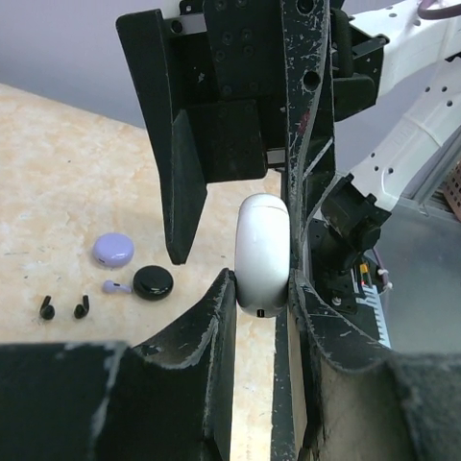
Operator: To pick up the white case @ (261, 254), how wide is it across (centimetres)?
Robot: 2.0
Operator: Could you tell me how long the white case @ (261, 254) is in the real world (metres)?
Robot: 0.046
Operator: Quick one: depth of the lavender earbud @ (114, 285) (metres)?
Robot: 0.448
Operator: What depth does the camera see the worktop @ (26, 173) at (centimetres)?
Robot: 54.7
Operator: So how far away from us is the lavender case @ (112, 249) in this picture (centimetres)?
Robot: 47.4
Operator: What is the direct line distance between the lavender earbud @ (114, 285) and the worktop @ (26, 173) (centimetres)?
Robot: 24.8
